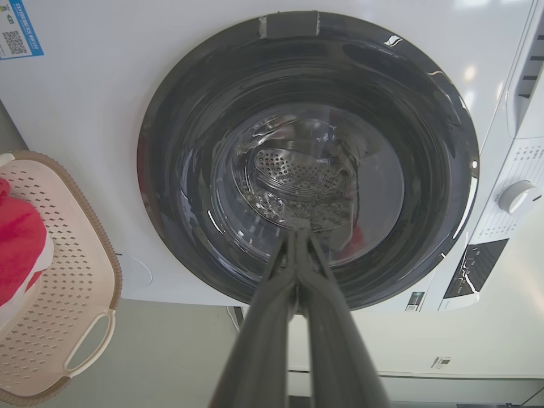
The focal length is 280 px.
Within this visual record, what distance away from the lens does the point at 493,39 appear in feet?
0.90

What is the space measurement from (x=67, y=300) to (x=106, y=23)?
0.43 metres

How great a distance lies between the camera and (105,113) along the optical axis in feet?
1.33

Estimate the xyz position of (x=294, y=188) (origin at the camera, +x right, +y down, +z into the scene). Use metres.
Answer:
(0.038, -0.026, 0.466)

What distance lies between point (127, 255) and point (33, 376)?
24.0 centimetres

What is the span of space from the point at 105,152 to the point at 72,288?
0.815 ft

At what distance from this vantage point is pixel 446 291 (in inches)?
20.95

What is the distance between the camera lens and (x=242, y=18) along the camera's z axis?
0.999 ft

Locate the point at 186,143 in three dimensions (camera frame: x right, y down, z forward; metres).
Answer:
(-0.116, -0.083, 0.388)

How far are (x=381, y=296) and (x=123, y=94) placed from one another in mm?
511

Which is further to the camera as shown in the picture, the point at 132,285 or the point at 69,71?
the point at 132,285

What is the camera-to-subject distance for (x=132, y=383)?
2.500 ft

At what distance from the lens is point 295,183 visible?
45.9 centimetres

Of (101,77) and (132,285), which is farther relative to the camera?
(132,285)

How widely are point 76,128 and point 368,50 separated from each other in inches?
16.59

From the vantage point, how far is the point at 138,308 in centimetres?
77.8

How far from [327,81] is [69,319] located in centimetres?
53.7

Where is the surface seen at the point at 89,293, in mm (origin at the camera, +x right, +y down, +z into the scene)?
(-314, 154, 506)

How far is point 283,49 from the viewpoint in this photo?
0.30m

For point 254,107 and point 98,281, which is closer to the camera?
point 254,107

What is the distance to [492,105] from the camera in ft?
1.04
